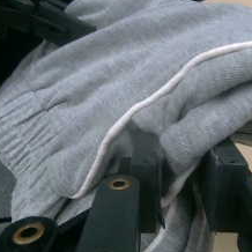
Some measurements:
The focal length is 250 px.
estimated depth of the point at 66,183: 5 in.
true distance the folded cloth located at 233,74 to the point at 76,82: 4 in.
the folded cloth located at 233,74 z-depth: 3 in.
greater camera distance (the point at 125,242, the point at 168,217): The point at 168,217.
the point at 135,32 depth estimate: 6 in.
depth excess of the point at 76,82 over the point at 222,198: 3 in.
